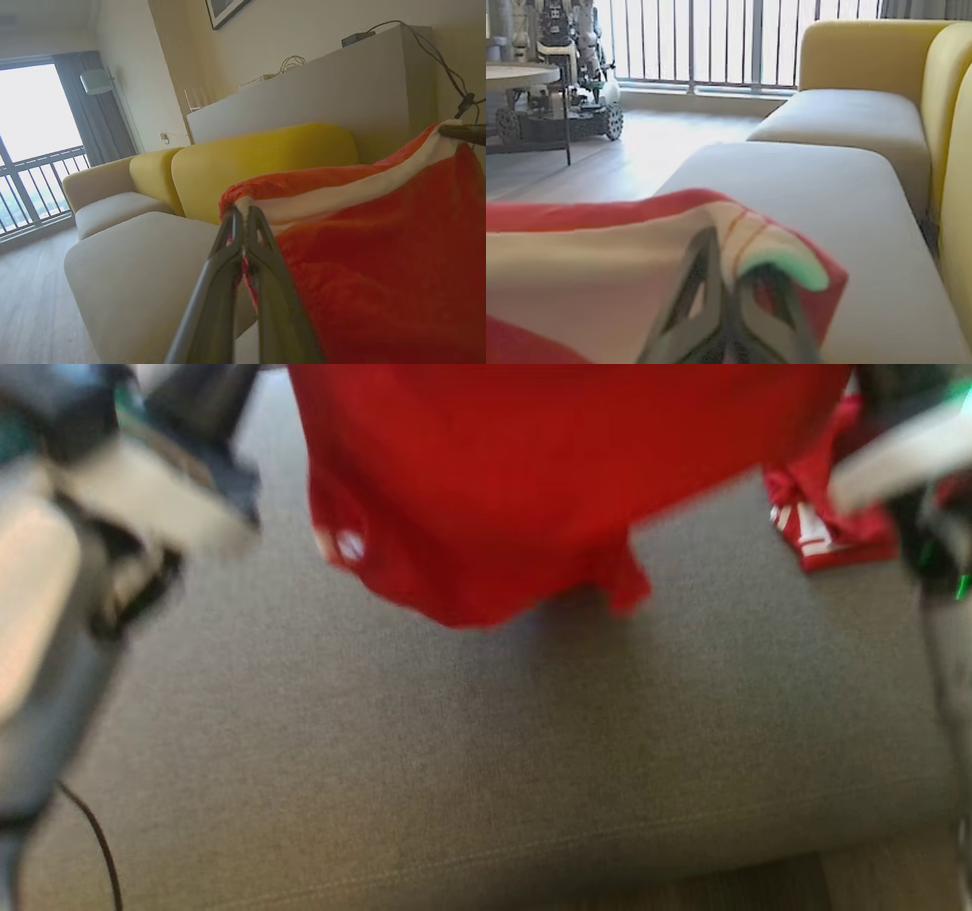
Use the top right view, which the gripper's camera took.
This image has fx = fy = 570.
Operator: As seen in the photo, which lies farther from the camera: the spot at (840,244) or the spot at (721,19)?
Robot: The spot at (721,19).
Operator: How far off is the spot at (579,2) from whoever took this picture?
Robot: 3.09 meters.
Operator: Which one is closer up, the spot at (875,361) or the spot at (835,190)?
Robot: The spot at (875,361).
